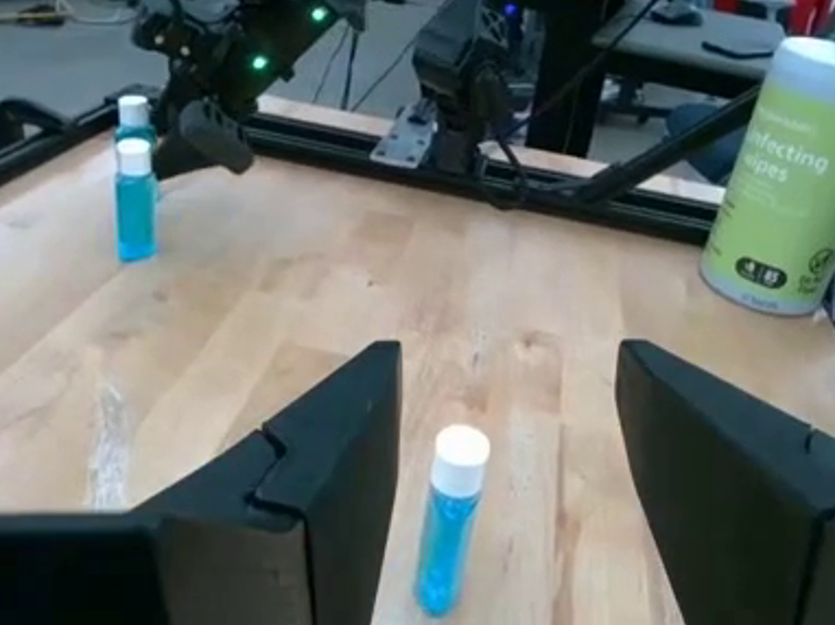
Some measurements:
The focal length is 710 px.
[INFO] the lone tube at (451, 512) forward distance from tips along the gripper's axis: 145 millimeters.
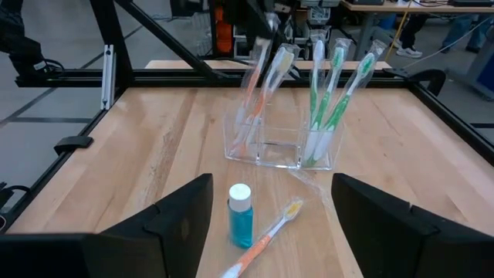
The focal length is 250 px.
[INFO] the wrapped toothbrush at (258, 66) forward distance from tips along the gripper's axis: 269 millimeters.
